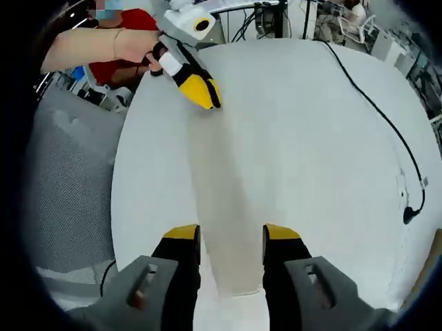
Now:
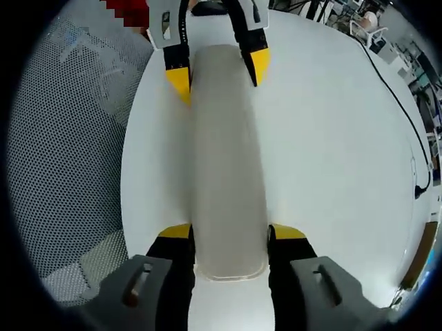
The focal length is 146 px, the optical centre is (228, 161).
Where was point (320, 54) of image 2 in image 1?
[247, 94]
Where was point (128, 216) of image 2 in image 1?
[116, 239]
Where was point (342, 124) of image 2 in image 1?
[245, 178]
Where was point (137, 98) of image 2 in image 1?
[116, 169]
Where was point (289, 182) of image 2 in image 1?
hidden
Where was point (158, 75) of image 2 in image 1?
[125, 152]
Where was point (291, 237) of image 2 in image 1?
on the gripper
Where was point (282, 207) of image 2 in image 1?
hidden
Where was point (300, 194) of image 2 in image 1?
hidden
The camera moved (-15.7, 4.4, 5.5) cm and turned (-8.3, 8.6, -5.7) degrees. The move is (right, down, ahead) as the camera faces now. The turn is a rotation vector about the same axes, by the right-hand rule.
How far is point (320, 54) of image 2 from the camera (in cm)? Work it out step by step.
Same point in image 1: (247, 94)
Lens distortion: too large to triangulate
Estimated depth: about 17.4 cm
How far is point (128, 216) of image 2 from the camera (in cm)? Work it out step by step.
Same point in image 1: (116, 239)
Lens distortion: too large to triangulate
Estimated depth: about 12.4 cm
